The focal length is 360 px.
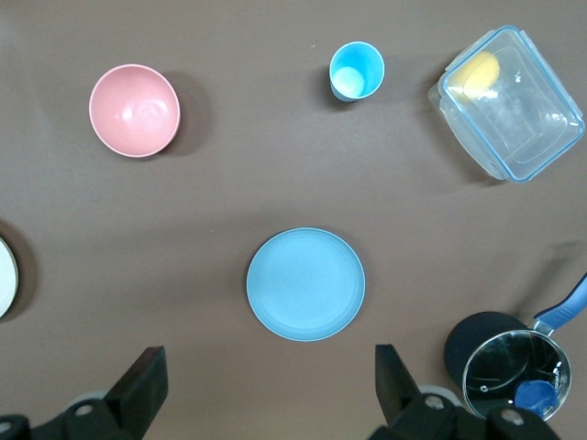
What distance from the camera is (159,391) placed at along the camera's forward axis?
0.141 metres

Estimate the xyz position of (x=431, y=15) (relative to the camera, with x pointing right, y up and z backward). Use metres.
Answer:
(0.213, 0.325, -0.553)

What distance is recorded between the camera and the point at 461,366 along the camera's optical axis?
570mm

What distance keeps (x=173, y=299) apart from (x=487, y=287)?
0.551 metres

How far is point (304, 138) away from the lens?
58.2 cm

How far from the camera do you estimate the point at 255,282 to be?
1.994 ft

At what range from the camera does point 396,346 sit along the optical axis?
63.5 centimetres

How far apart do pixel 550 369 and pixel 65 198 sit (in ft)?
2.821

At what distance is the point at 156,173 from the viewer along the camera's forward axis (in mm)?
590

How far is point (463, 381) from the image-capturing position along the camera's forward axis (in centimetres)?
55.6

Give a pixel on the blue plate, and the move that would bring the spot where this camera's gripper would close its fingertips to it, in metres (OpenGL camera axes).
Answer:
(305,284), offset (0.028, -0.050, -0.451)

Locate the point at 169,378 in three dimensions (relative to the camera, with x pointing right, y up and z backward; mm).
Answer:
(-231, -286, -642)

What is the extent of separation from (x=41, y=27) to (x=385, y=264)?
0.677 metres

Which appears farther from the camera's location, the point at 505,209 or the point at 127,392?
the point at 505,209

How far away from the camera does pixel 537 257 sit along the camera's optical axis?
0.609 metres

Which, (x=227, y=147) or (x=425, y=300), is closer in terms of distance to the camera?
(x=227, y=147)

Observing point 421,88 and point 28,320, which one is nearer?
point 421,88

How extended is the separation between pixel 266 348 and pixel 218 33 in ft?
1.759
